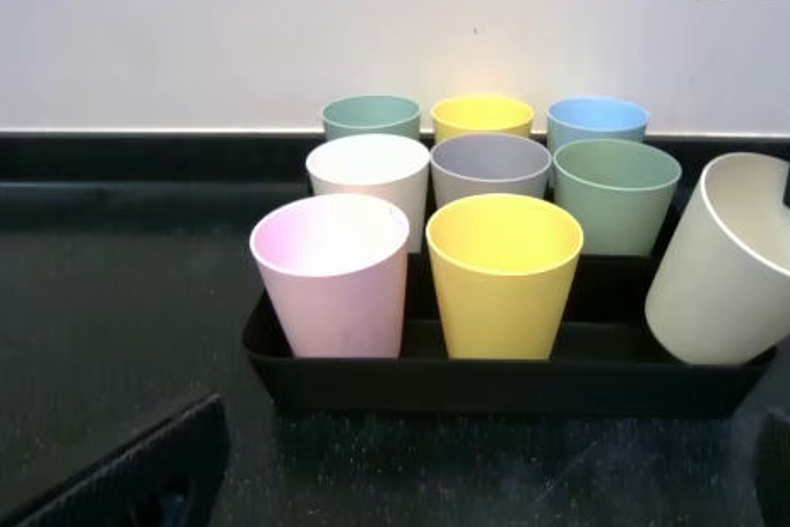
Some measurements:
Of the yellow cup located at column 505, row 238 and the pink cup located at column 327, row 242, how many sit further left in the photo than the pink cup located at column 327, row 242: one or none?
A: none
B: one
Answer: A
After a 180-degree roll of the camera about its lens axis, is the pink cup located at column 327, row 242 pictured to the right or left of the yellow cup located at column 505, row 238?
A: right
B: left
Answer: A
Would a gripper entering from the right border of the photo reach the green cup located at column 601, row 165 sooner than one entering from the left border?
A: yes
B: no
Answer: A
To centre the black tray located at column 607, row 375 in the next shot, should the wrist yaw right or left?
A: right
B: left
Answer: A
